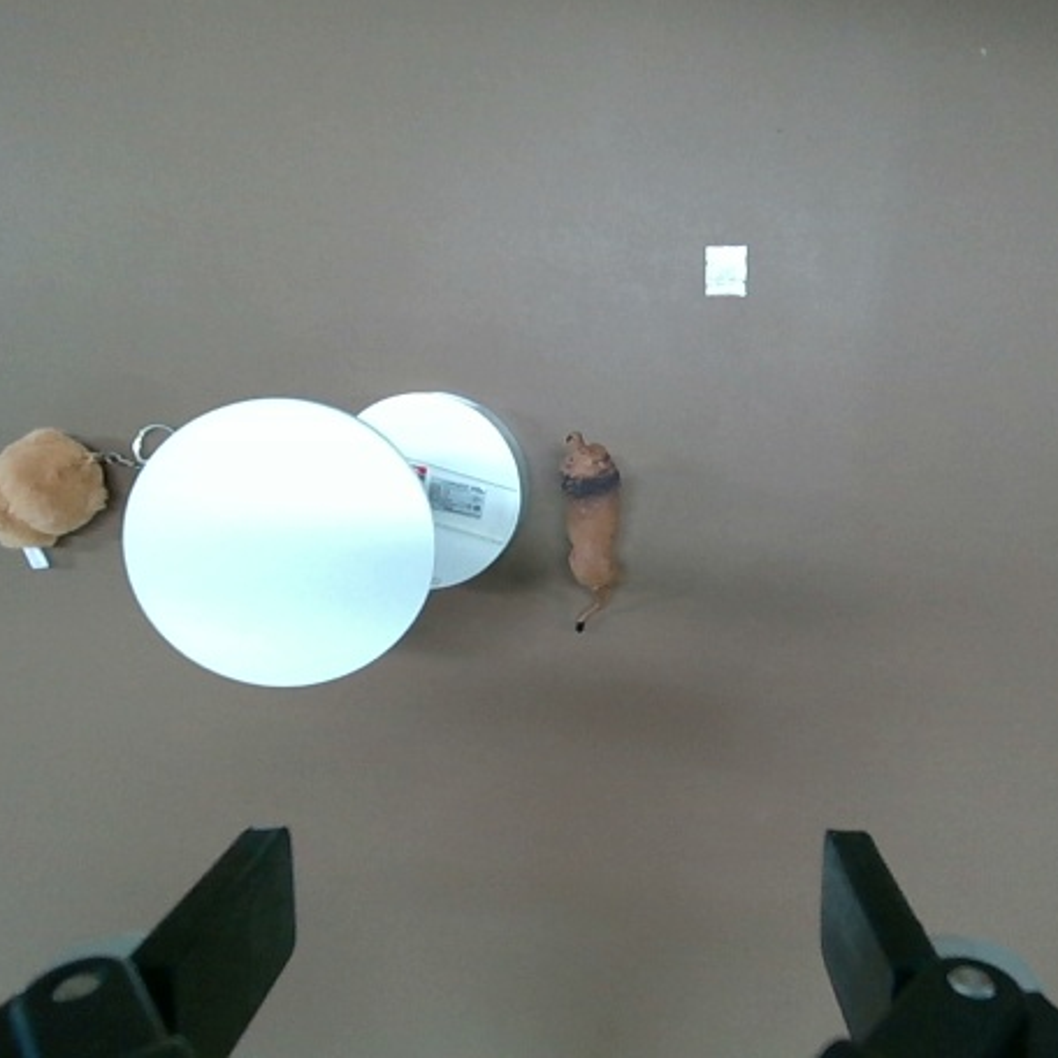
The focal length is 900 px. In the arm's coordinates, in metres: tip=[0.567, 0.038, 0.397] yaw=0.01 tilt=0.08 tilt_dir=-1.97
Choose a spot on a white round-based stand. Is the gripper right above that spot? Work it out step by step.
White round-based stand: at (277, 541)
Where the gripper would land: (621, 507)
Offset right in the image ≈ -0.129 m
Offset up in the image ≈ 0.022 m (measured in the arm's xy plane; from this camera angle, the point appears below the landing spot)
Image right, in the arm's axes = (cos(yaw), sin(yaw)) = (cos(0.01), sin(0.01)) = (1.000, 0.010)
Image up, in the arm's axes = (-sin(yaw), cos(yaw)) = (-0.010, 1.000)
Move = offset right · image right + offset up · image up = -0.129 · (1.000, 0.010) + 0.022 · (-0.010, 1.000) = (-0.129, 0.021) m
New position = tip + move = (0.567, 0.038) + (-0.129, 0.021) = (0.438, 0.059) m
Length of the move = √((-0.129)² + 0.021²) = 0.131 m
Lined up (within 0.02 m)? 0.131 ≥ 0.02, so no
